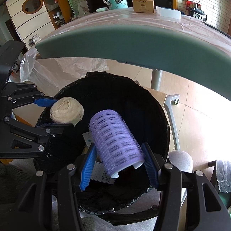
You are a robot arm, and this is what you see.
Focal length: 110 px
In this image, the depth of the green-edged table near [142, 46] is roughly 7.6 cm.
The purple hair roller near [115, 142] appears at a camera distance of 10.0 cm.
In the real scene, the tissue near [66, 111] and the green-edged table near [142, 46] are separated by 13.8 cm, point to point.
Along the optical axis, the tissue near [66, 111] is offset behind the spot at pixel [39, 137] by 4.8 cm.
